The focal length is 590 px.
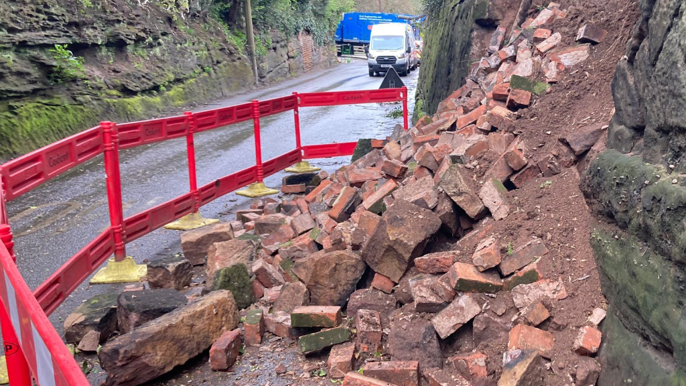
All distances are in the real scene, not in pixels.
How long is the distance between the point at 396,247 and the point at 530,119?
72.6 inches

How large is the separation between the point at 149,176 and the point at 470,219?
658cm

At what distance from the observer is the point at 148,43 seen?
17797mm

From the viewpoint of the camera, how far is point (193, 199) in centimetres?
700

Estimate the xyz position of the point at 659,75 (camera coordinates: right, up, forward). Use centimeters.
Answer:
(163, 60, 304)

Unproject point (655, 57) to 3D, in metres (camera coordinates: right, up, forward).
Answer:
(1.66, 0.72, 3.14)

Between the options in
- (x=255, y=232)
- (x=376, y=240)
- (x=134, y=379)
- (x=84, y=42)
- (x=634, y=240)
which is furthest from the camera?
(x=84, y=42)

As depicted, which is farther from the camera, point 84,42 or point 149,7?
point 149,7

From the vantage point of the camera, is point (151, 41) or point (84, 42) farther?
point (151, 41)

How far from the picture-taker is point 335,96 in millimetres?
10156

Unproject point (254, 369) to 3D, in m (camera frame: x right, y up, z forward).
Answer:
(-0.59, -1.16, 3.89)

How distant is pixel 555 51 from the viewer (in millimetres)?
5875

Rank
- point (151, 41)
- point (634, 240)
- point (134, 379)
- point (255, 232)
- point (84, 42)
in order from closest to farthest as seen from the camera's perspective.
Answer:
1. point (634, 240)
2. point (134, 379)
3. point (255, 232)
4. point (84, 42)
5. point (151, 41)

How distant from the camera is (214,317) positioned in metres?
4.08

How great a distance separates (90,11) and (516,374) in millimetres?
14715

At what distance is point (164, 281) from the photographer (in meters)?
5.00

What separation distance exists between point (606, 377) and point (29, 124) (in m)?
11.3

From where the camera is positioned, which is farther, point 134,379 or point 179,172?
point 179,172

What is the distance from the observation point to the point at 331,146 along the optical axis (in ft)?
33.3

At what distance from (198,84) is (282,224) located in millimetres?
15705

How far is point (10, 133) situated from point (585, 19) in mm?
9879

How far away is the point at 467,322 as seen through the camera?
11.8 feet

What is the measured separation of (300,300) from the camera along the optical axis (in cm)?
445
